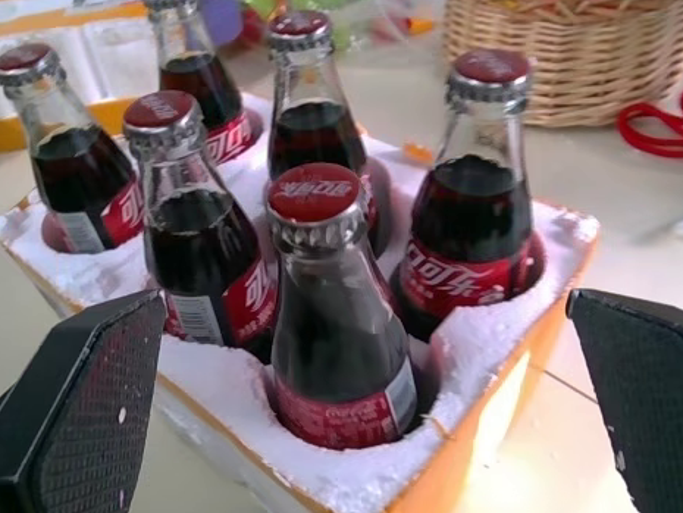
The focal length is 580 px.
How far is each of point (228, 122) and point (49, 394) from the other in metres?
0.276

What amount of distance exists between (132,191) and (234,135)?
71 mm

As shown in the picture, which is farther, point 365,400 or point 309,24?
point 309,24

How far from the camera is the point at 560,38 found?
42.4 centimetres

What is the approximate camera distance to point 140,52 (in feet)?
1.582

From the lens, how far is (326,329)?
0.176m

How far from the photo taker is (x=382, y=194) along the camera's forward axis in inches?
11.60

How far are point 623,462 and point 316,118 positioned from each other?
19.6 centimetres

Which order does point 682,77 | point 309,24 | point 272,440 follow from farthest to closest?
point 682,77 → point 309,24 → point 272,440

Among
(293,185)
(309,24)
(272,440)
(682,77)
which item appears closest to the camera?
(293,185)

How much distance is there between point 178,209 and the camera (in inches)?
8.29

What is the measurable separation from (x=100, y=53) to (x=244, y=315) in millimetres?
352

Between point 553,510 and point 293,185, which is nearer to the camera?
point 293,185

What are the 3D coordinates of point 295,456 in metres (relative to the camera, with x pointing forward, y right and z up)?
(0.188, -0.015, -0.066)

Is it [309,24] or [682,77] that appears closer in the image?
[309,24]

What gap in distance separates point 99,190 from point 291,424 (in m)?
0.147

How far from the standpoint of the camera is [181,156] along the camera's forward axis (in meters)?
0.197

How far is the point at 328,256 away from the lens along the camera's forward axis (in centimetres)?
16.0

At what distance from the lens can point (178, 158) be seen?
0.197m

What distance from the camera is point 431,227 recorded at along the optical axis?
9.30 inches

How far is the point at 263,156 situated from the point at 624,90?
296 millimetres

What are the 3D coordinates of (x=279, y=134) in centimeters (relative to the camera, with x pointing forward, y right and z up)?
(26.3, -2.8, 5.5)

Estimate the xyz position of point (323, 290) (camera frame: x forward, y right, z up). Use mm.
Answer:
(169, -5, -10)
